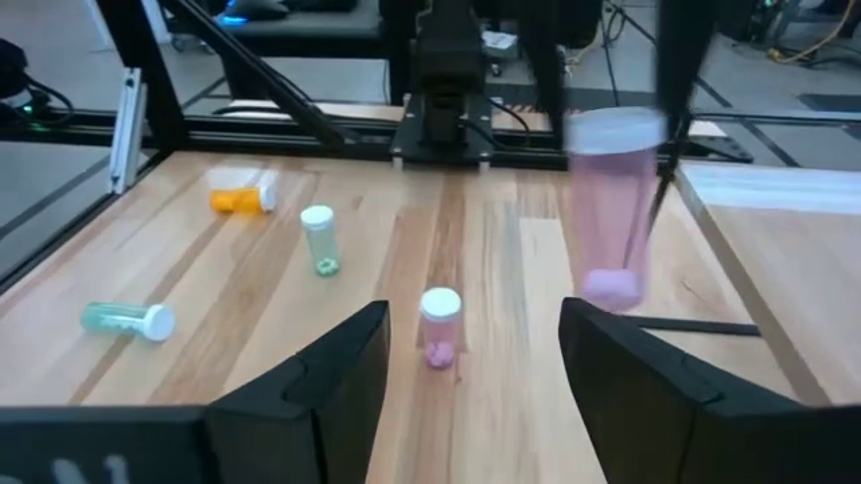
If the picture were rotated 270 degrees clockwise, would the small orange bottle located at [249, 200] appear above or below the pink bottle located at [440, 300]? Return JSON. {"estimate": "below"}
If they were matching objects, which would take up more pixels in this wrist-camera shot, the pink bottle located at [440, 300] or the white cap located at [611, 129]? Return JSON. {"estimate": "the white cap"}
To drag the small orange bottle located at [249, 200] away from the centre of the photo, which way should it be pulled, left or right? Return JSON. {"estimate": "left"}
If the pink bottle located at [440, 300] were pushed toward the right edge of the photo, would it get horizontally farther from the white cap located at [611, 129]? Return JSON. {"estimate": "no"}
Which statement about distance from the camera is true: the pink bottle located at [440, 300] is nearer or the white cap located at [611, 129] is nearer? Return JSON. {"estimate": "the white cap is nearer"}
